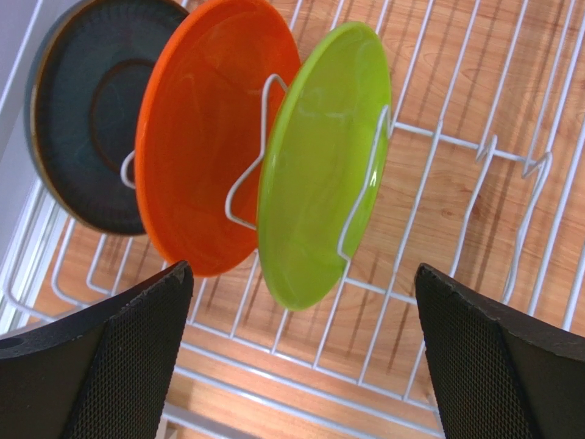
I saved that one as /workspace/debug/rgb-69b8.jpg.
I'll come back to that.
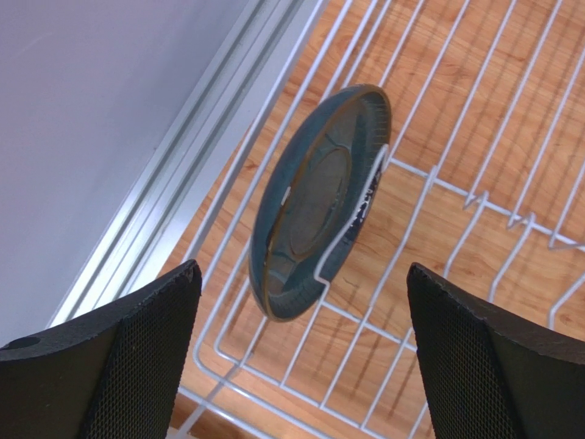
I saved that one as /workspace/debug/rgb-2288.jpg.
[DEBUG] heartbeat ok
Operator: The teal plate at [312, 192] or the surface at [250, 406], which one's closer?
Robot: It looks like the teal plate at [312, 192] is nearer.
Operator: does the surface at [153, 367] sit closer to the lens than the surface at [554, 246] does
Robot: Yes
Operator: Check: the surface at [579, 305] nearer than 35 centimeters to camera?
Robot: Yes
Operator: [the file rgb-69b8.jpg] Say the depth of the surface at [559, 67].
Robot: I'd estimate 28.1 centimeters.
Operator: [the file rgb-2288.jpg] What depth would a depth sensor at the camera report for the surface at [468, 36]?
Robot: It's roughly 30.4 centimeters from the lens.
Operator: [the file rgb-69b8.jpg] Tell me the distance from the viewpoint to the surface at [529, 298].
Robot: Roughly 26.9 centimeters.
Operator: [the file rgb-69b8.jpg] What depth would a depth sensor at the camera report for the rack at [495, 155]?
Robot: 28.1 centimeters from the camera.
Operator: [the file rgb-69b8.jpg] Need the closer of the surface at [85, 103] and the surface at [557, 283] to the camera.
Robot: The surface at [85, 103], I think.
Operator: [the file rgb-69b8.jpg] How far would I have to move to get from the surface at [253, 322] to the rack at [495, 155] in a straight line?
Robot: Straight line: 21.4 centimeters.
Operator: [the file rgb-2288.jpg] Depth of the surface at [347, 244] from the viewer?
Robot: I'd say 27.1 centimeters.
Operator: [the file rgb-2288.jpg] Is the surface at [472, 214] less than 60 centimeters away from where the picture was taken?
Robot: Yes
